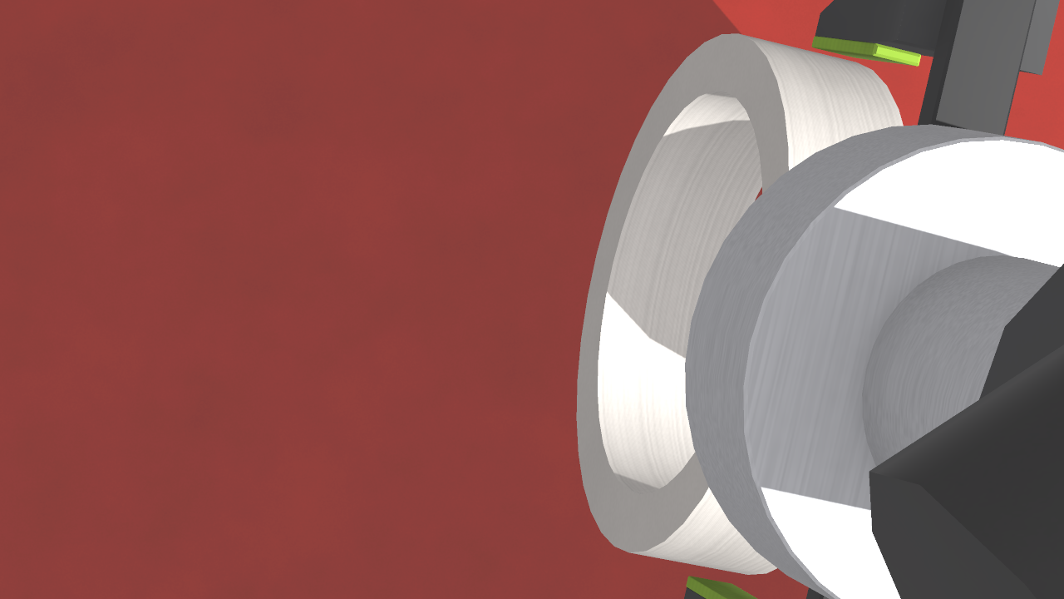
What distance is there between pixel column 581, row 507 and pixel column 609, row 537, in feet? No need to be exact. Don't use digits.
three feet
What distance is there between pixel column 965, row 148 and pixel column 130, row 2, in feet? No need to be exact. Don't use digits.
four feet
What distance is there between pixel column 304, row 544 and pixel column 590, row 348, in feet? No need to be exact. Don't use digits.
three feet
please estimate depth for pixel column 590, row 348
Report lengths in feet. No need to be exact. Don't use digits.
two feet
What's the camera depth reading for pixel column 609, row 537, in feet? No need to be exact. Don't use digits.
two feet
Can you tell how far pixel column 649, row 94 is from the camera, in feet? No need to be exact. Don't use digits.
five feet
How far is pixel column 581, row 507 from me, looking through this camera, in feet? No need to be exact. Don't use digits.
five feet
